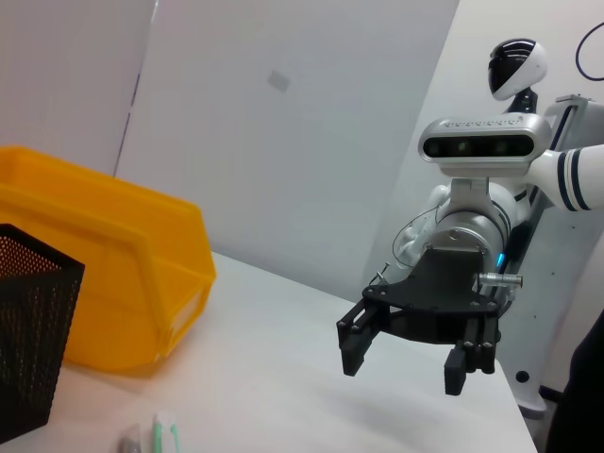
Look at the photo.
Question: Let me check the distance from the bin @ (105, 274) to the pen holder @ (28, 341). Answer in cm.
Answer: Close to 10.0 centimeters.

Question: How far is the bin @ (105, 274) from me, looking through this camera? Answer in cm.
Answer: Looks like 42.1 centimeters.

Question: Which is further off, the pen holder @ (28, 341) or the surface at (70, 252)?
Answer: Farther: the surface at (70, 252)

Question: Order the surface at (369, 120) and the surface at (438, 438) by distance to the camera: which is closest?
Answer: The surface at (438, 438), I think.

